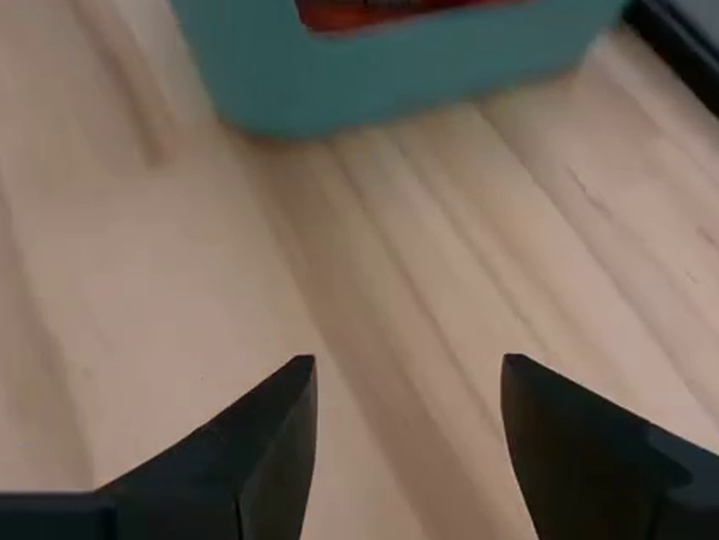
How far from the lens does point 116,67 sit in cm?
31.4

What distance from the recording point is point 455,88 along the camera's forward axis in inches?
11.90

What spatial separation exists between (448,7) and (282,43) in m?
0.08

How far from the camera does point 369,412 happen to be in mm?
243

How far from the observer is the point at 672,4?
35.0cm

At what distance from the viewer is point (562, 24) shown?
282mm

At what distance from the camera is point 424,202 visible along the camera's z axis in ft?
0.96

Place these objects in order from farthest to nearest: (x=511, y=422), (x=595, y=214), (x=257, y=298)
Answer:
(x=595, y=214) > (x=257, y=298) > (x=511, y=422)

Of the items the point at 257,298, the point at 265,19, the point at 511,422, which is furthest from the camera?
the point at 257,298

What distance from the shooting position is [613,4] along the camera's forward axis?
28.4 centimetres

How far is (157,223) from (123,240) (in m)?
0.02

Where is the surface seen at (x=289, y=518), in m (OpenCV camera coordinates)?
(-0.010, 0.036, 0.079)

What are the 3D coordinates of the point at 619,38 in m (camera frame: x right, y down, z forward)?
(0.169, -0.150, 0.358)

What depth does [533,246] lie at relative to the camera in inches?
11.34

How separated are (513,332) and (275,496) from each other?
0.704 feet

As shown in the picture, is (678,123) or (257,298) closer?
(257,298)

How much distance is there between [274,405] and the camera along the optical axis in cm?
7.9

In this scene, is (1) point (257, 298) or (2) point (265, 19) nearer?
(2) point (265, 19)

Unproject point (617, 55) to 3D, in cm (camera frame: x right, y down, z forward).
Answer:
(16.5, -13.7, 35.1)

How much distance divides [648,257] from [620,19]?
17.7 cm

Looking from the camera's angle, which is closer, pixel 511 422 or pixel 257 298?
pixel 511 422

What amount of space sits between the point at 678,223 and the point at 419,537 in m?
0.22

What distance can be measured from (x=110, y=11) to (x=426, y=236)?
0.23 metres
